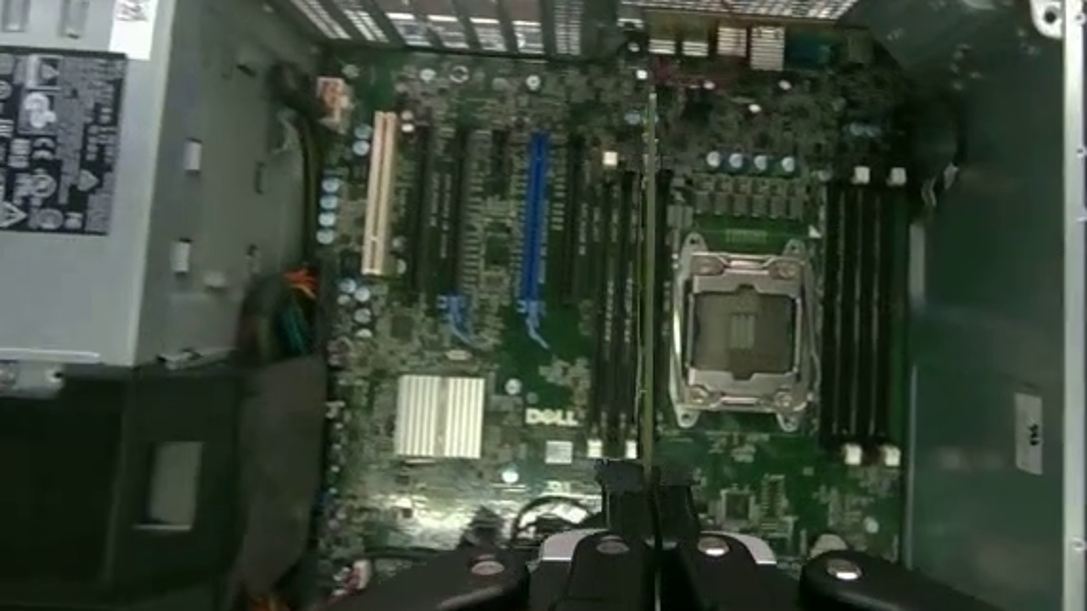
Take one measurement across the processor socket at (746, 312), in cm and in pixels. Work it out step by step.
Real size ≈ 8.4 cm
Opposite edges: (741, 411), (749, 255)
Size in pixels = sqrt((749 - 741)^2 + (411 - 255)^2) = 156 px
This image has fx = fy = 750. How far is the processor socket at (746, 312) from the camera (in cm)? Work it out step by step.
Distance = focal length * real size / size in pixels = 750 * 8.4 / 156 = 40.4 cm
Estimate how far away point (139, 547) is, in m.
0.252
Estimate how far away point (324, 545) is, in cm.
38.5
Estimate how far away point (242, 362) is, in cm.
30.7
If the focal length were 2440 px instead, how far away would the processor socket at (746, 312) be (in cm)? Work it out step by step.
Distance = focal length * real size / size in pixels = 2440 * 8.4 / 156 = 131.4 cm
